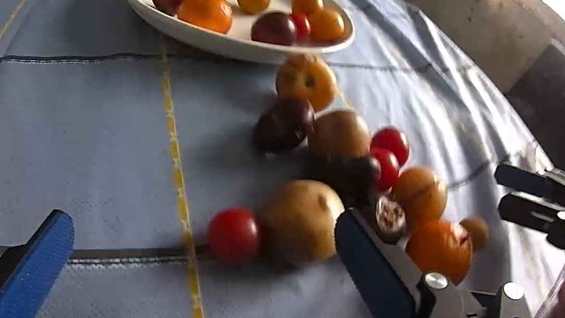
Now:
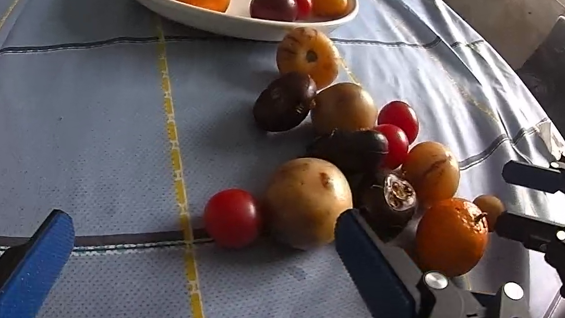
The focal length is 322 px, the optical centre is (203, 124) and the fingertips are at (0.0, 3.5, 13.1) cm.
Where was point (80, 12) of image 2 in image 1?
[83, 24]
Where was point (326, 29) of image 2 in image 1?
[325, 55]
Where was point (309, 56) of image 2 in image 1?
[307, 81]
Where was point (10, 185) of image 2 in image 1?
[14, 196]
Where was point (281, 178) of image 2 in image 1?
[281, 199]
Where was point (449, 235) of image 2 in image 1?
[436, 256]
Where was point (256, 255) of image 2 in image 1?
[256, 272]
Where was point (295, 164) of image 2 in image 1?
[294, 186]
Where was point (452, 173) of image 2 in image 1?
[439, 197]
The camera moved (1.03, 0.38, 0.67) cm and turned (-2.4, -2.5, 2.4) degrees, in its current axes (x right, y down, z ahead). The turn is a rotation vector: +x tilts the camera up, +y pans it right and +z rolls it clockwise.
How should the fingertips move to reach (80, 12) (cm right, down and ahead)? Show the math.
Same point in image 1: (83, 24)
Lens distortion: too large to triangulate
Estimated depth ≈ 28.0 cm
Right of the camera ≈ -11.9 cm
Down from the camera ≈ -10.7 cm
From the fingertips = (right, down, depth) - fingertips = (-11.9, -10.7, 28.0) - (0.0, 3.5, 13.1) = (-11.9, -14.2, 14.9) cm
Between the fingers? no
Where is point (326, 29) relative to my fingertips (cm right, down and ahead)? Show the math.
Same point in image 1: (325, 55)
Lens distortion: too large to triangulate
Estimated depth ≈ 24.3 cm
Right of the camera ≈ 10.1 cm
Down from the camera ≈ -7.8 cm
From the fingertips = (right, down, depth) - fingertips = (10.1, -7.8, 24.3) - (0.0, 3.5, 13.1) = (10.1, -11.3, 11.2) cm
Between the fingers? no
